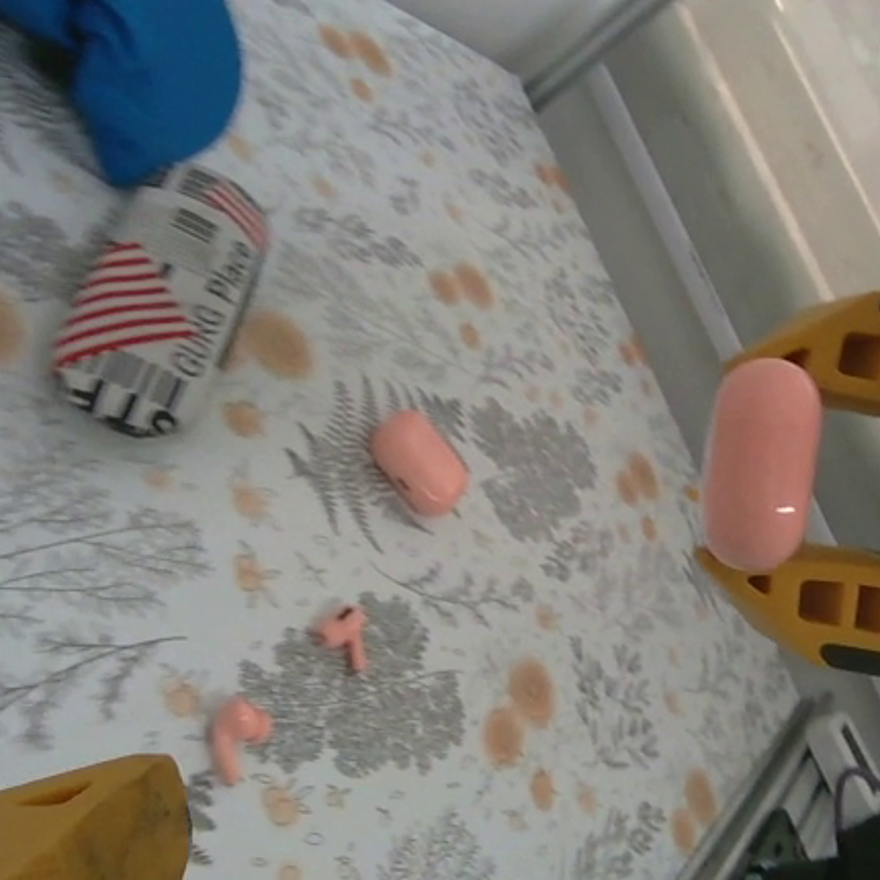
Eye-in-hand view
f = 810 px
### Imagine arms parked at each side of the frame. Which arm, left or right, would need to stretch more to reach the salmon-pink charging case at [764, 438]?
left

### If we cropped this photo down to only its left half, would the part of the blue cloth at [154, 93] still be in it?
yes

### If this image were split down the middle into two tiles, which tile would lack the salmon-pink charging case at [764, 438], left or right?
left

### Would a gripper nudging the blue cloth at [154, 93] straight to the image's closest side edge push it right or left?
left

